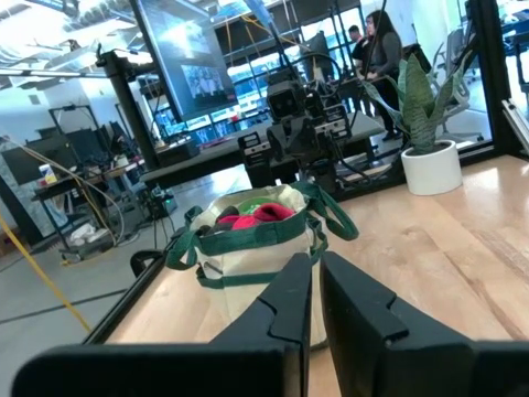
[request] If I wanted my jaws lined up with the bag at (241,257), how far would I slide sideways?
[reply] Something like 4.2 centimetres left.
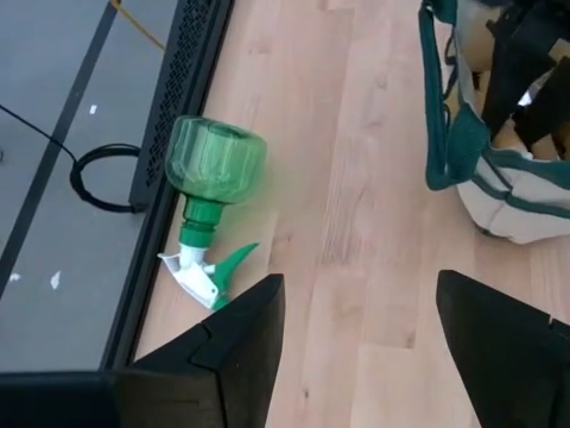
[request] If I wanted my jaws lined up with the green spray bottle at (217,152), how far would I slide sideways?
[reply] Something like 10.3 centimetres left.
